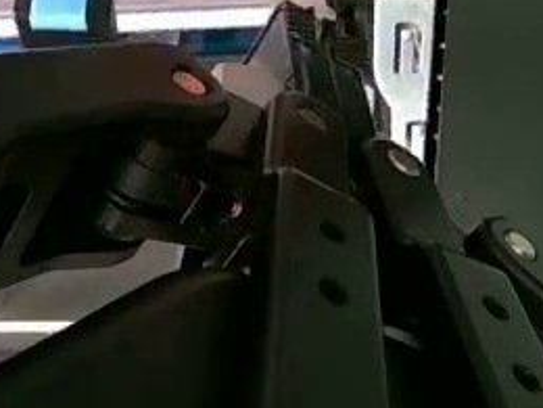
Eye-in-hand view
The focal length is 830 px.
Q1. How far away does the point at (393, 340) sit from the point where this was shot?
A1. roughly 3.9 inches

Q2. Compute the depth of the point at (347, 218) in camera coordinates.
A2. roughly 3.9 inches

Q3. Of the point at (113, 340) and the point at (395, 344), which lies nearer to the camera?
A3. the point at (113, 340)

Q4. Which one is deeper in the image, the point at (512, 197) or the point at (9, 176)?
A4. the point at (512, 197)

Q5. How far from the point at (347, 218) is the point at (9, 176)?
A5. roughly 1.6 inches

